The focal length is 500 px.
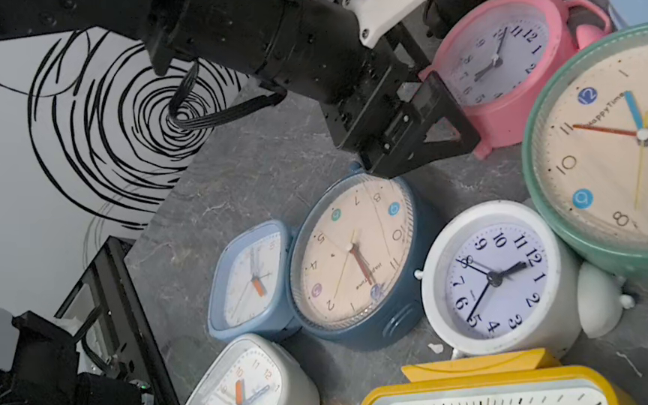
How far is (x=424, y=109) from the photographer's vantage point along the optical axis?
0.287 metres

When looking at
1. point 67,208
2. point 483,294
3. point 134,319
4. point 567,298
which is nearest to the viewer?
point 567,298

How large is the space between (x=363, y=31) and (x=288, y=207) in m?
0.245

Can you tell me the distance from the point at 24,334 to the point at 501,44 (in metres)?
0.427

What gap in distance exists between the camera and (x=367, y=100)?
11.44 inches

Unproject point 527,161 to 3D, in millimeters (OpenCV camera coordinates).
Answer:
(113, -21, 265)

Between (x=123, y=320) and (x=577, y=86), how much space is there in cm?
54.1

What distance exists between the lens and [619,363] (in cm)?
24.7

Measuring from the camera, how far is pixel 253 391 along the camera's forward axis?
1.248 feet

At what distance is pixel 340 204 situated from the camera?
40.7 cm

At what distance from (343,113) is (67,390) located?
1.059ft

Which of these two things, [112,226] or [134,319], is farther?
[112,226]

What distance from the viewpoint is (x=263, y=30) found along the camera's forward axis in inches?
10.40

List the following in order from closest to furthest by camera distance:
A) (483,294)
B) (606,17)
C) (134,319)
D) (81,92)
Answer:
1. (483,294)
2. (606,17)
3. (134,319)
4. (81,92)

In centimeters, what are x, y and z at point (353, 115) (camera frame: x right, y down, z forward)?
(1.9, -4.9, 29.8)

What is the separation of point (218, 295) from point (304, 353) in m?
0.100

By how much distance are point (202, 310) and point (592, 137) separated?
404 millimetres

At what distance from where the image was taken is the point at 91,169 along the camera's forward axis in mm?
721

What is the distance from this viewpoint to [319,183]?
49.0cm

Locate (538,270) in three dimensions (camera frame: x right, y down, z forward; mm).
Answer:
(120, 35, 269)

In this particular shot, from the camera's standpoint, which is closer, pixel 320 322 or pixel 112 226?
pixel 320 322

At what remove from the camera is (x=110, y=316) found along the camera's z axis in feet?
2.128

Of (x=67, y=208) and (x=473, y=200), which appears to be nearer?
(x=473, y=200)
